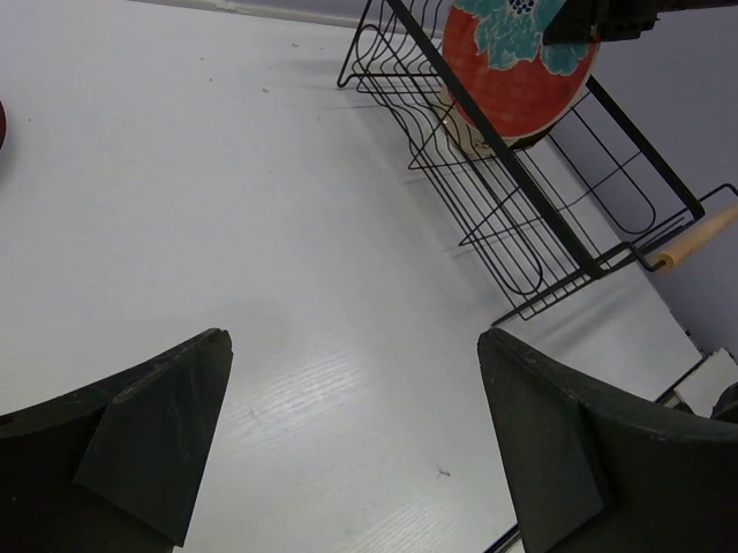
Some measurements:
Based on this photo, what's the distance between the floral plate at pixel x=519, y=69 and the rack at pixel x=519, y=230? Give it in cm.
19.2 centimeters
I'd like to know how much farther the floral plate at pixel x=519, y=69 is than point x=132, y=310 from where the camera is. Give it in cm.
16.9 centimeters
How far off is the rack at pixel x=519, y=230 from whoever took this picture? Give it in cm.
58.2 centimeters
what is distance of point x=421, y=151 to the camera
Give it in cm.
58.0 centimeters
